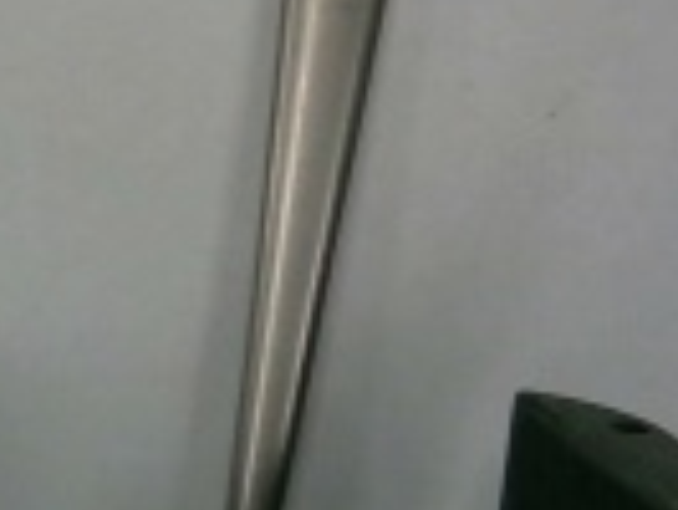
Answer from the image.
Question: Estimate the distance between the camera and point column 38, row 226. Measure in millimetres.
Answer: I'd say 119 millimetres.

Question: What's the as-the-crow-flies distance from point column 84, row 135 to point column 99, row 17? Measure in millimetres.
Answer: It's about 13 millimetres.

Question: How far does the camera sit from point column 262, row 492? Measure in millimetres.
Answer: About 118 millimetres.

